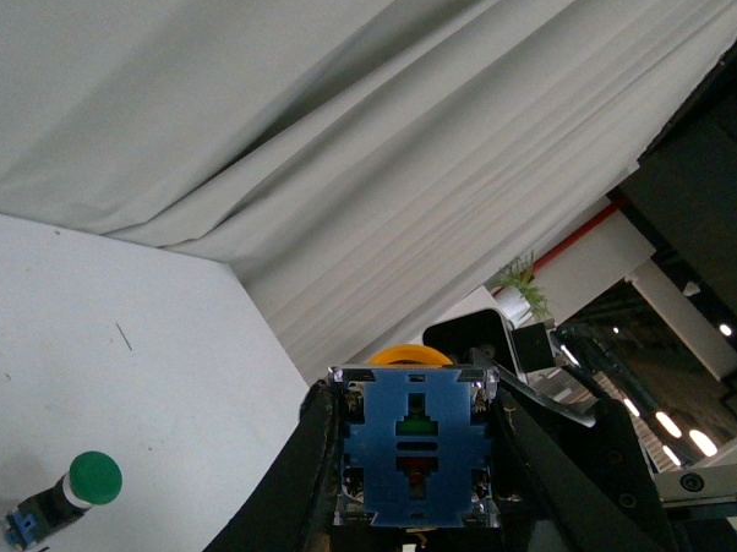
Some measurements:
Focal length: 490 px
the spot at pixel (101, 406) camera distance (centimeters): 46
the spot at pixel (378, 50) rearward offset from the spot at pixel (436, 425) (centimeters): 54
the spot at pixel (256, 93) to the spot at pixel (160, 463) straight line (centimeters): 41
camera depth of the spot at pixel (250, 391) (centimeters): 71
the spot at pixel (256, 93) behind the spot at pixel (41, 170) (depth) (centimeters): 8
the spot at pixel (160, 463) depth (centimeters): 48
